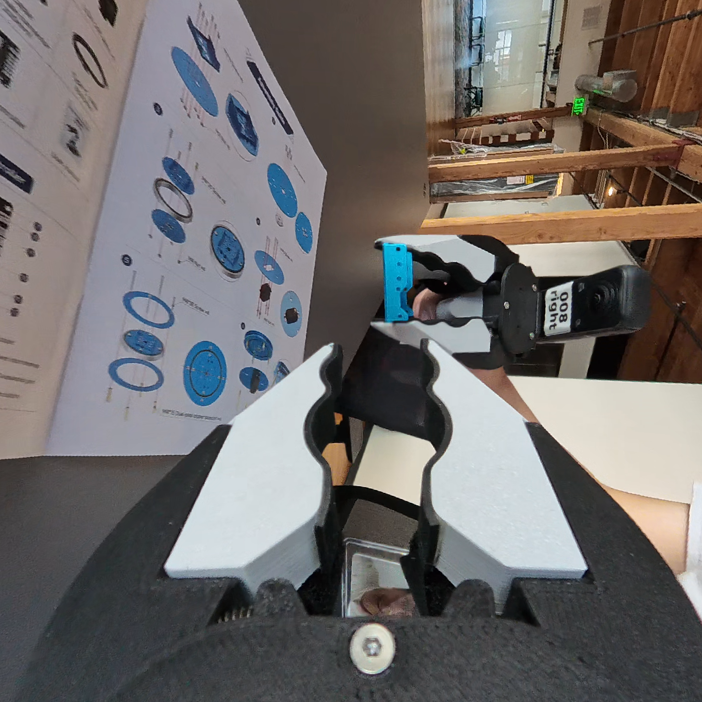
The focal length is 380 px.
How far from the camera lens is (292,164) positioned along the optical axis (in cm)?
34.7

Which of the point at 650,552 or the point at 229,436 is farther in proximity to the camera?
the point at 229,436

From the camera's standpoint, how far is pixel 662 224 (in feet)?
8.12

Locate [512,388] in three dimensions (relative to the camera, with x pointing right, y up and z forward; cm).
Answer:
(17.0, -4.1, 38.5)

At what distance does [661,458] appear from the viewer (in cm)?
247.0

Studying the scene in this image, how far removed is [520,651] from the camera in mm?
45

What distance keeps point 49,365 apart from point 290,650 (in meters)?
0.15

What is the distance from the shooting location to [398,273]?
0.21 meters

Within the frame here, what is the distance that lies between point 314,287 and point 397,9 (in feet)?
1.94

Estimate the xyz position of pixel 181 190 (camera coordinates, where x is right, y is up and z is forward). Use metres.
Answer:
(-0.091, 0.085, 0.228)

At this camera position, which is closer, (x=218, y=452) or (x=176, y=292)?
(x=218, y=452)

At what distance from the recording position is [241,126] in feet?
0.92

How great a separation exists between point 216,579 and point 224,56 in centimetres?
30.1

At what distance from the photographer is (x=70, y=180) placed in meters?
0.16

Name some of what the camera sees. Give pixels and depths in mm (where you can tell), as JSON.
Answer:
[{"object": "lit green sign", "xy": [579, 106]}, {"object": "bracket", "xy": [396, 282], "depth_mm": 209}]

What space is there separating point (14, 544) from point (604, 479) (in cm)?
304.3

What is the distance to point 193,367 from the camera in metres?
0.23

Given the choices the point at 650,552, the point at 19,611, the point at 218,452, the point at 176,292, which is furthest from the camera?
the point at 176,292
